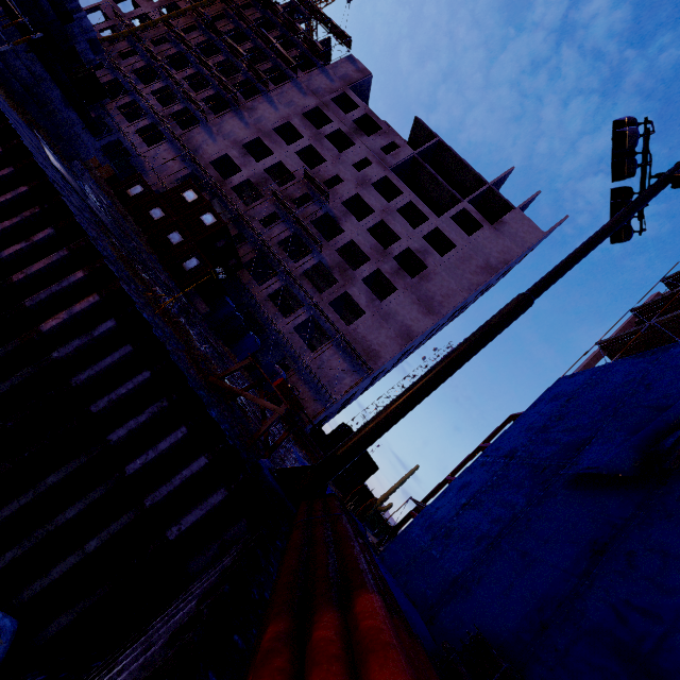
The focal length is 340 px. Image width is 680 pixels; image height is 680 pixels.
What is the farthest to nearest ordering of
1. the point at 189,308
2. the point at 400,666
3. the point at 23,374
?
1. the point at 189,308
2. the point at 23,374
3. the point at 400,666

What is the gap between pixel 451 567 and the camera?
12.5m

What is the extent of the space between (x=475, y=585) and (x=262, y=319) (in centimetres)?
2463

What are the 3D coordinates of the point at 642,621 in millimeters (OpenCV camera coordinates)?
(5779, 5373, 6500)

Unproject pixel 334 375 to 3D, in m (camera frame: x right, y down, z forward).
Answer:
(-0.50, 3.07, 29.30)

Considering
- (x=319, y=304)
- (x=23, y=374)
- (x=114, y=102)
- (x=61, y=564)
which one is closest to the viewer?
(x=61, y=564)

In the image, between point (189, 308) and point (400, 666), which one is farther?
point (189, 308)

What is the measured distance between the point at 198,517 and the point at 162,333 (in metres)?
3.15

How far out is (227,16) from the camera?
4241 cm

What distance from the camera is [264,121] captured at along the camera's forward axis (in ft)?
123

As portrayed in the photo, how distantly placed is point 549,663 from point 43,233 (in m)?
12.5

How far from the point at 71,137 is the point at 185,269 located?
12282 mm

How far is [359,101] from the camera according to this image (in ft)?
129

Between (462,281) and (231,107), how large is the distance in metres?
31.7

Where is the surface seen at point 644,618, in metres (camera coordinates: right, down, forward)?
(5.82, 5.34, 6.50)

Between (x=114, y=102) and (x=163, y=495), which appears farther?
(x=114, y=102)

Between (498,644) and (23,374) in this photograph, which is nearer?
(23,374)

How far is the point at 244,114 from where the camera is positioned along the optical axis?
37.7 m

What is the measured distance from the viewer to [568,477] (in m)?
12.1

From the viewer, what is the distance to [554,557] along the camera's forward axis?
30.9 ft

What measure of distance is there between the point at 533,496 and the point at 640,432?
4.20 meters

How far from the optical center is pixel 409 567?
14711mm

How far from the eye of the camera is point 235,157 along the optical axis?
35.8 m
